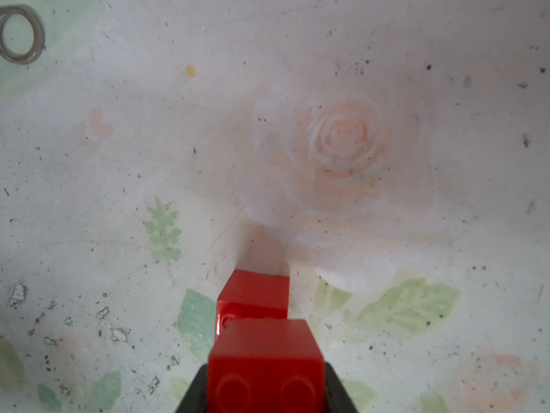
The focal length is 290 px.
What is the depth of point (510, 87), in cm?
14.0
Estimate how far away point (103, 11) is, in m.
0.156
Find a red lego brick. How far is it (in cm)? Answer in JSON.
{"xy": [266, 361], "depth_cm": 7.7}
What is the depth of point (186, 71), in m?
0.155
